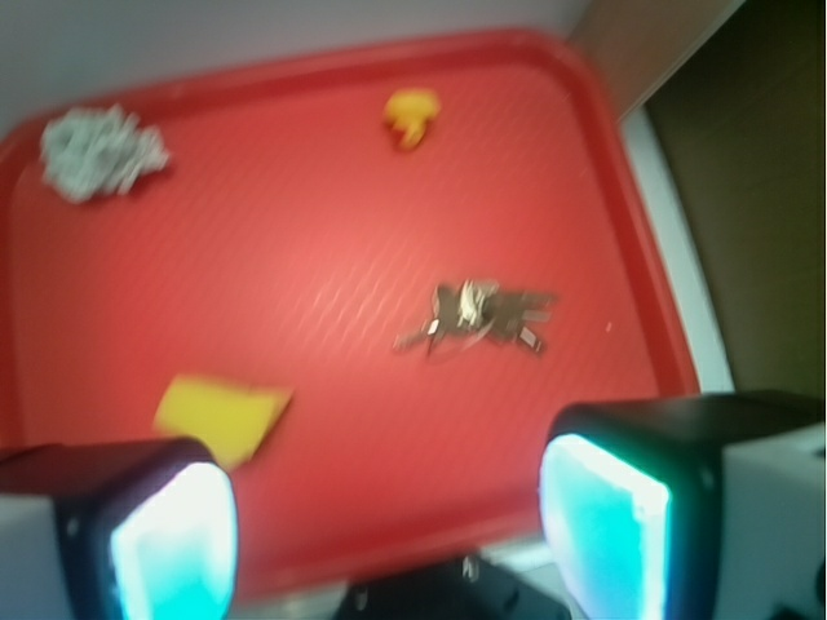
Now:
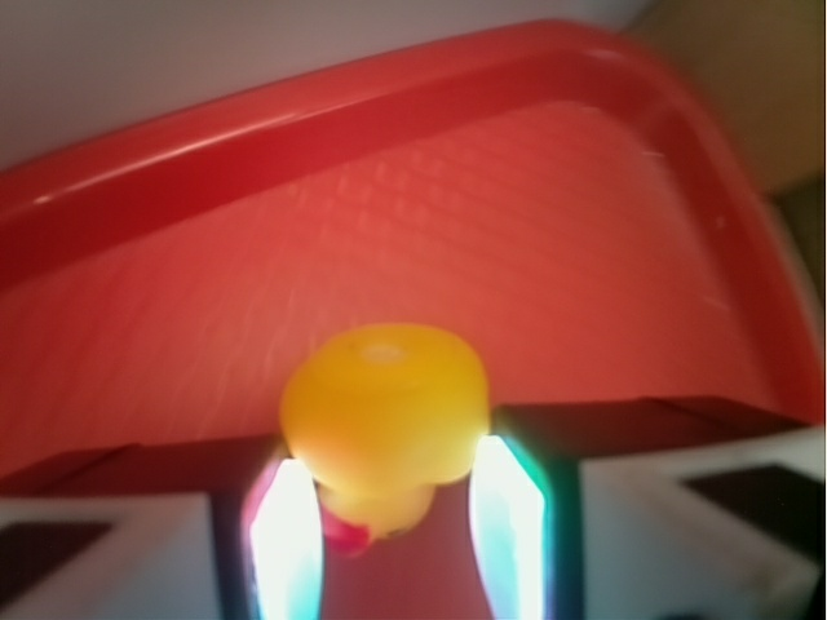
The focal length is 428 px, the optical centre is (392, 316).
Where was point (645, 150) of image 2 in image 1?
[565, 91]
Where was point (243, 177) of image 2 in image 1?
[381, 73]
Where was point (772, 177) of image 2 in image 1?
[625, 106]
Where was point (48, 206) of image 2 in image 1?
[320, 68]
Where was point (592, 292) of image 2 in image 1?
[514, 144]
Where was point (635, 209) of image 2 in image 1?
[549, 116]
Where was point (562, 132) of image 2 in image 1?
[520, 77]
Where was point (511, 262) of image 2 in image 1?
[479, 124]
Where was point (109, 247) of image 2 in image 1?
[332, 89]
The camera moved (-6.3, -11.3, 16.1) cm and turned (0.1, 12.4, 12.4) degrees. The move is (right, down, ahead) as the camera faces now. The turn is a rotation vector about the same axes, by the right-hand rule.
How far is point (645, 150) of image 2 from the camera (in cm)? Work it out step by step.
In image 1: (565, 91)
Lens distortion: too large to triangulate
Estimated depth ≈ 13.4 cm
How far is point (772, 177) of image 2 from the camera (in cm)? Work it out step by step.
In image 1: (625, 106)
Lens distortion: too large to triangulate
Estimated depth ≈ 12.4 cm
